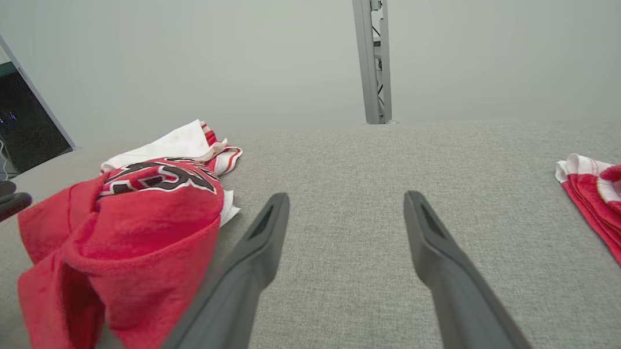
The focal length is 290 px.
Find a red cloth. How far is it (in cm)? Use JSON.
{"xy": [120, 233], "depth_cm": 16.1}
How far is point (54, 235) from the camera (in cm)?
17.7
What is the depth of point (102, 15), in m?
0.671
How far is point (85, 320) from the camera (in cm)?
15.3
